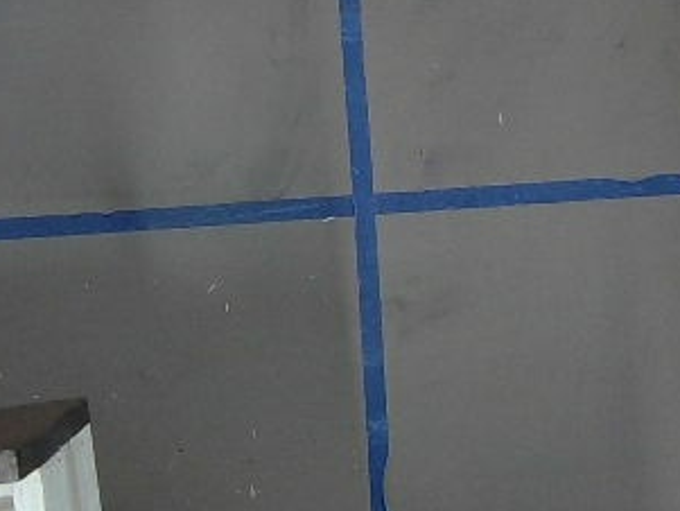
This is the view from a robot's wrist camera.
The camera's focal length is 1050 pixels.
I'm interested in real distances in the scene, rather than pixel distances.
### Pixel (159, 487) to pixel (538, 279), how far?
About 201 millimeters.

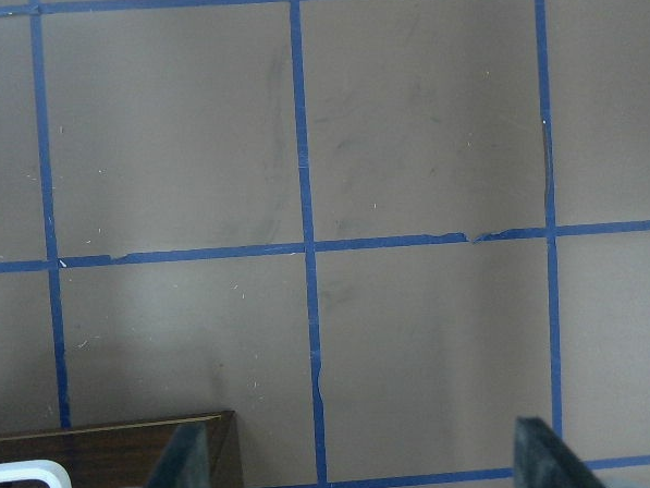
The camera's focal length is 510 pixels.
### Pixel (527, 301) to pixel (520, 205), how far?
About 94 millimeters.

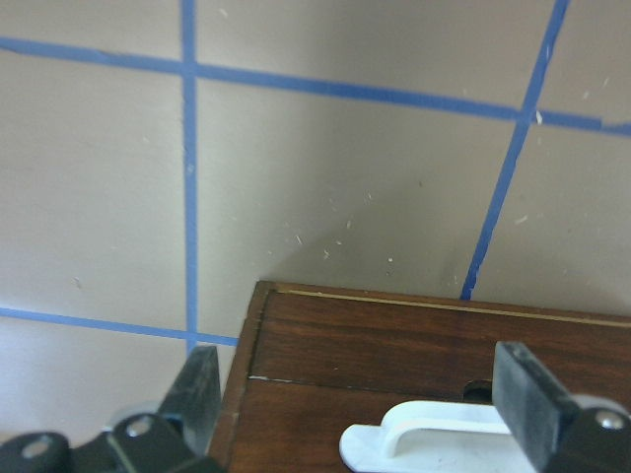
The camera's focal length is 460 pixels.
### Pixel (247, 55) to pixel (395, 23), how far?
About 102 millimeters.

